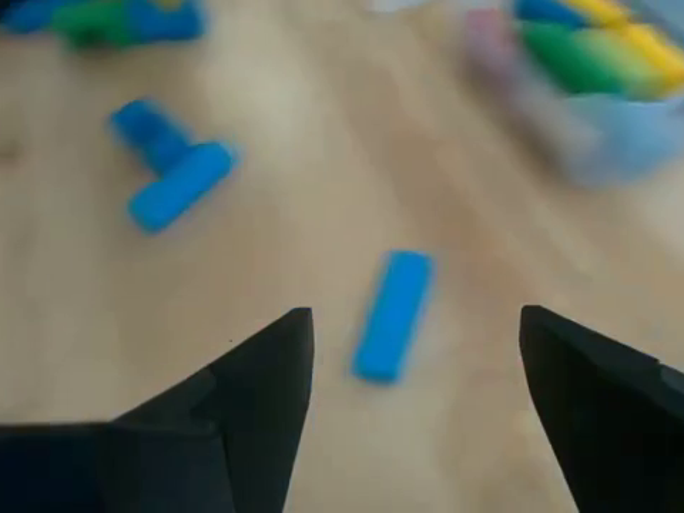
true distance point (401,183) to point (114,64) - 29.3cm
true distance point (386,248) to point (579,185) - 13.8cm
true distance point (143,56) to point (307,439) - 37.1cm
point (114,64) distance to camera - 42.5cm
